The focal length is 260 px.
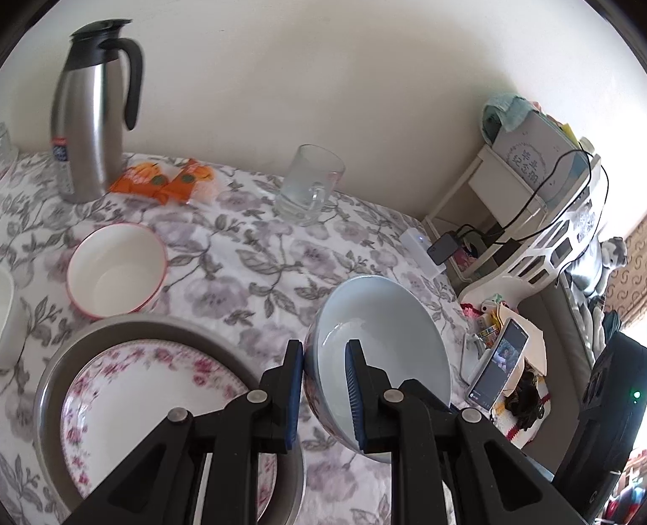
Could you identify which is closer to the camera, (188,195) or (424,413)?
(424,413)

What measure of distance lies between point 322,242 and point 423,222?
398 millimetres

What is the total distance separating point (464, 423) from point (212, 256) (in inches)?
12.69

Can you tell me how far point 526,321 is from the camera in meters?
0.53

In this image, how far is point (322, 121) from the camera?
1.510 ft

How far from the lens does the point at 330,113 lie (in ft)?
1.47

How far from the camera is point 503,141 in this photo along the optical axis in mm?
446

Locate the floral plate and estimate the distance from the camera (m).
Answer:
(154,404), 0.164 m

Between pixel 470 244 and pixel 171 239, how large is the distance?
0.86m

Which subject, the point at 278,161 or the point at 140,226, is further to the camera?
the point at 278,161

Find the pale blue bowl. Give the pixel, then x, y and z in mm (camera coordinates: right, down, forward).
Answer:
(381, 329), at (40, 45, 169)

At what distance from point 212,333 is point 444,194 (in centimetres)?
68.9

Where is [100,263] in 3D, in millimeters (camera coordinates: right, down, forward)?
(-254, -4, 214)

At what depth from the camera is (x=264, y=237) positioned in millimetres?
370

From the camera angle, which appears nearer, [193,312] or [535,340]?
[193,312]

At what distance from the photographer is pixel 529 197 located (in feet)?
1.35

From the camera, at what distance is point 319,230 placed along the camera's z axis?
442 mm

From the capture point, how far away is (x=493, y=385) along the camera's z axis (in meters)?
0.34

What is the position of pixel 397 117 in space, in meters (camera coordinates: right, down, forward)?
(0.156, -0.311, 0.476)
